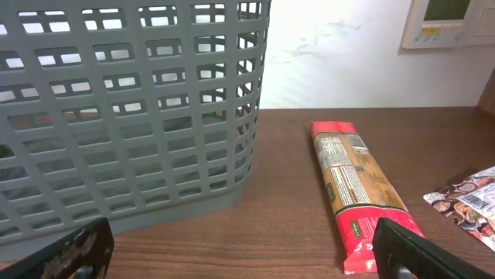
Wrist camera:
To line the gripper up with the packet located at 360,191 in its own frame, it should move 14.3 cm to the right and 11.9 cm down.
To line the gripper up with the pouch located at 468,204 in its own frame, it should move 27.3 cm to the right and 12.9 cm down.
